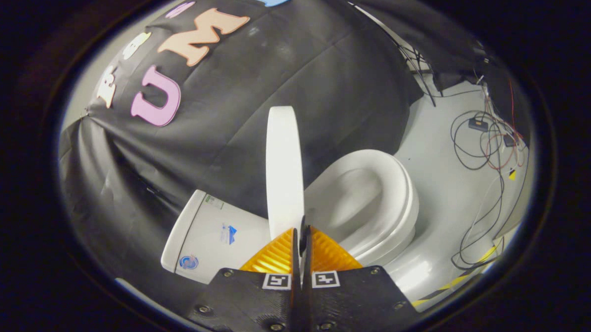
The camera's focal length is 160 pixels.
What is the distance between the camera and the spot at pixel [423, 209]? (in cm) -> 50.0
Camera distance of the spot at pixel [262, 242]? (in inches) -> 17.8
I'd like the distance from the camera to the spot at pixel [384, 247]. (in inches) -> 10.4
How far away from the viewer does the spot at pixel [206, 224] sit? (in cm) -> 38.7
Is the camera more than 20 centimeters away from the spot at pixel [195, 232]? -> Yes.
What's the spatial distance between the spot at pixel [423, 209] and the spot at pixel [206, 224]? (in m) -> 0.793
